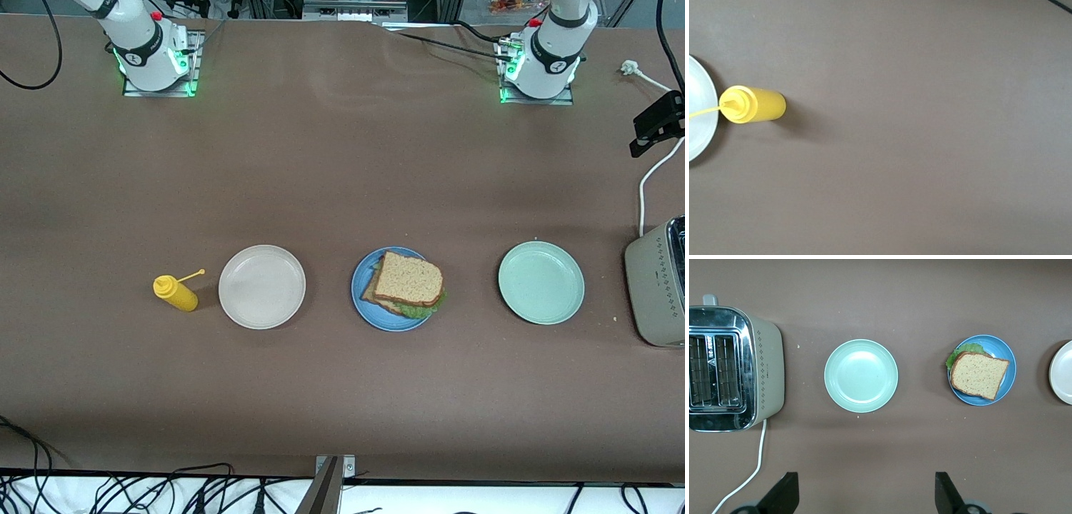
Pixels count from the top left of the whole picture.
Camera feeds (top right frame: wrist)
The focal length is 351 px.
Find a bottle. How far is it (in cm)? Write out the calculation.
Pixel: (753, 103)
Edge pixels: (731, 86), (731, 122)
Size in pixels = 122 − 86 = 36 px
Real size ≈ 4.4 cm
Distance = focal length × real size / size in pixels = 351 × 4.4 / 36 = 42.9 cm
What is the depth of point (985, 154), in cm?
57.1
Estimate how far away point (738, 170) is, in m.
0.590
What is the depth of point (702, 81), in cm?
56.4
